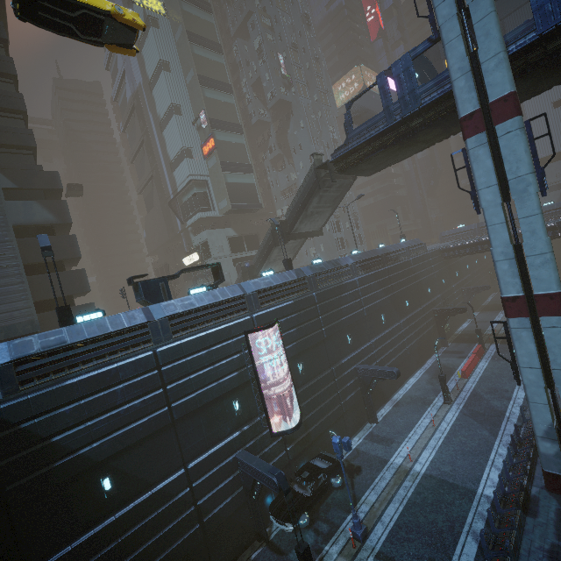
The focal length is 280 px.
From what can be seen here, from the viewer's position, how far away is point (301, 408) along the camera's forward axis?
1912 cm

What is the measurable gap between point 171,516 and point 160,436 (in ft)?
11.8

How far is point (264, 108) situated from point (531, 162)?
164 ft

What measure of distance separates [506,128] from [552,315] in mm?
8654

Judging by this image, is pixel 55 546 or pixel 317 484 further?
pixel 317 484

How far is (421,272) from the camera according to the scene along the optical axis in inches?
1372

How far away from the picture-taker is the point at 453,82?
13.6m

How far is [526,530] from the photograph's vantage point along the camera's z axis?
41.7 feet

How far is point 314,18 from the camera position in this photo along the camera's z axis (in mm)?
71688

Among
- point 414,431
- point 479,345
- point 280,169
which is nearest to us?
point 414,431

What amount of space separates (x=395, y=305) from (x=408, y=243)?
33.4ft

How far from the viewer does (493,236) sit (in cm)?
1370

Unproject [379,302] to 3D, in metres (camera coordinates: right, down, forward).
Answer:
(9.78, 2.20, 27.58)

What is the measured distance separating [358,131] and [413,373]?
24872 millimetres

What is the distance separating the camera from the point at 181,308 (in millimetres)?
15422

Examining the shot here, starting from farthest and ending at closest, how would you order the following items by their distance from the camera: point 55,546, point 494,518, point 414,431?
point 414,431 > point 494,518 > point 55,546

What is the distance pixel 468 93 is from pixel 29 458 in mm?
23959

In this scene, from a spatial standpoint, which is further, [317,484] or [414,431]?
[414,431]

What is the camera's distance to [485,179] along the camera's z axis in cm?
1346

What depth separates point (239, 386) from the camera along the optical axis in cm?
1656

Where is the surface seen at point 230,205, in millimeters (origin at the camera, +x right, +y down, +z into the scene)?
(-6704, -10145, 37969)

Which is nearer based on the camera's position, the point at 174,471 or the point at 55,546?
the point at 55,546

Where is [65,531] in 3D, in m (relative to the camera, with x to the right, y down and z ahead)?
(-8.30, 9.68, 10.81)
